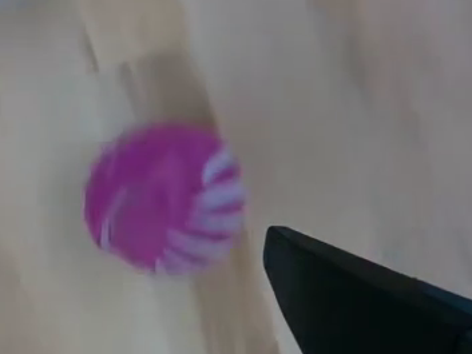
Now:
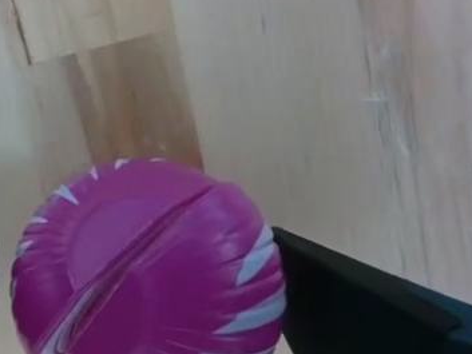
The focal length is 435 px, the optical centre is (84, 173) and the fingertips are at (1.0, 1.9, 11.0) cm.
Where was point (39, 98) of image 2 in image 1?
[103, 93]
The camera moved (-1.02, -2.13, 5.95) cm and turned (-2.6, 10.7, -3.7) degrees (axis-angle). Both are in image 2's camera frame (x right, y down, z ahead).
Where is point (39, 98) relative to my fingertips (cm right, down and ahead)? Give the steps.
Match in image 1: (103, 93)
Lens distortion: small
Without the rotation = (103, 93) rotated by (2.6, -10.7, 3.7) degrees = (27, 70)
Shift in y = 70 - 98 = -28 px
Pixels from centre = 70 - 173 = -103 px
Depth = (focal length * move down - pixels from centre * move ahead) / shift = (435 * (-2.13) - (-103) * 5.95) / (-28) = (-926.55 - (-612.85)) / (-28) = -313.7 / (-28) = 11.2 cm
Right of the camera = (x - centre x) * depth / focal length = (39 - 84) * 11.2 / 435 = -1.2 cm
Down from the camera = (y - centre y) * depth / focal length = (98 - 173) * 11.2 / 435 = -1.9 cm
Offset = (right, down, depth) - fingertips = (-1.2, -1.9, 11.2) - (1.0, 1.9, 11.0) = (-2.2, -3.8, 0.2) cm
Between the fingers? no
